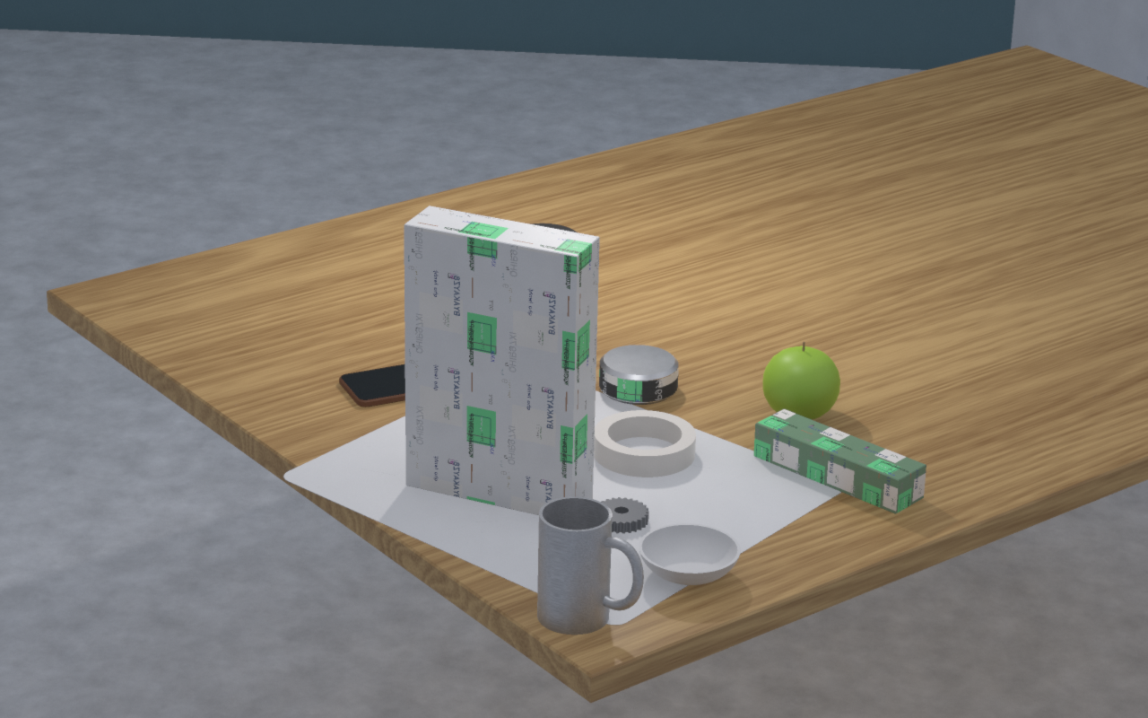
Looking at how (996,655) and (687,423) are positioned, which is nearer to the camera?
(687,423)

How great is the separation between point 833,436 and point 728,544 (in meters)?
0.228

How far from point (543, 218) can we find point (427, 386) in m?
0.749

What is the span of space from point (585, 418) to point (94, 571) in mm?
1360

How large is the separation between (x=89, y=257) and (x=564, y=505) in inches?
98.88

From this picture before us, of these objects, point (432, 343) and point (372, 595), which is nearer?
point (432, 343)

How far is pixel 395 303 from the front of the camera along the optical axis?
9.762 ft

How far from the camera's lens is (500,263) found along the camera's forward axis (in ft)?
7.950

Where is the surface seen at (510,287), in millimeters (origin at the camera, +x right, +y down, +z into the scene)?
(-60, -67, 2429)

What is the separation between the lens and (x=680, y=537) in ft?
8.037

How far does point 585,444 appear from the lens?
2500 millimetres

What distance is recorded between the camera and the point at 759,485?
258.3 centimetres

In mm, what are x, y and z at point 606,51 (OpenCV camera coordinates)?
(73, -688, 5767)

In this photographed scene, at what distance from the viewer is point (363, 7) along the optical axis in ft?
18.925

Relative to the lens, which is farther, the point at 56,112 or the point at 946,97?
the point at 56,112

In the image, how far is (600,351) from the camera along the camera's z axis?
9.411ft

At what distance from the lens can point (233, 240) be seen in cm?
475.1

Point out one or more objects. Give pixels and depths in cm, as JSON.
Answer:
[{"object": "gear", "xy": [627, 514], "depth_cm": 249.9}, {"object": "bowl", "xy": [689, 553], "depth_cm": 244.4}]
